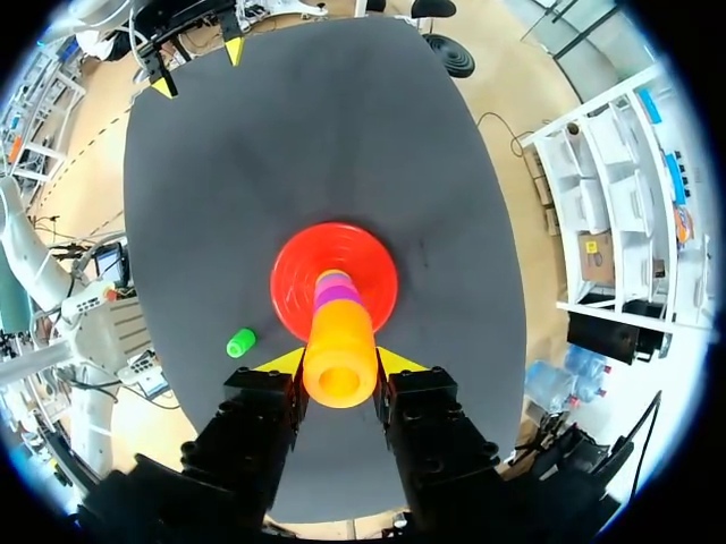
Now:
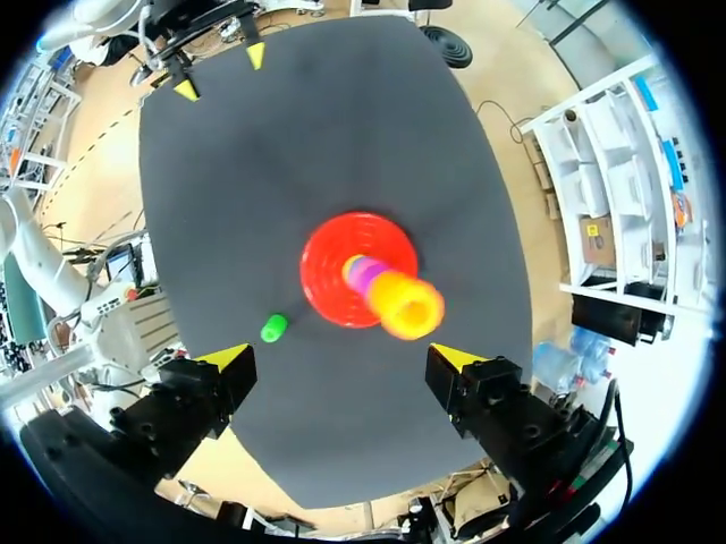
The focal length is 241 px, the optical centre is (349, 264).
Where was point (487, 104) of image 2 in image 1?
[488, 116]
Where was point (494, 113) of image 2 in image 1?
[494, 126]
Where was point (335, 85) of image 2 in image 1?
[321, 86]
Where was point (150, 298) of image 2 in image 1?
[130, 300]
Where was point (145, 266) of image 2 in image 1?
[130, 267]
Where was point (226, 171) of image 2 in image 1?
[202, 174]
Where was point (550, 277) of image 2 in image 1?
[547, 294]
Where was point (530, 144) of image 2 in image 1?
[530, 158]
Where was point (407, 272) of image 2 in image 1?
[387, 291]
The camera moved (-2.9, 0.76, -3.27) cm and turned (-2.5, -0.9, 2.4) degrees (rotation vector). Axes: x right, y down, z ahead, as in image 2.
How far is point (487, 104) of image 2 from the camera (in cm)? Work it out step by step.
Match in image 1: (488, 116)
Lens distortion: too large to triangulate
Depth ≈ 110.5 cm
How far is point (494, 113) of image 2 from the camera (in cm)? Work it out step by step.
Match in image 1: (494, 126)
Lens distortion: too large to triangulate
Depth ≈ 111.3 cm
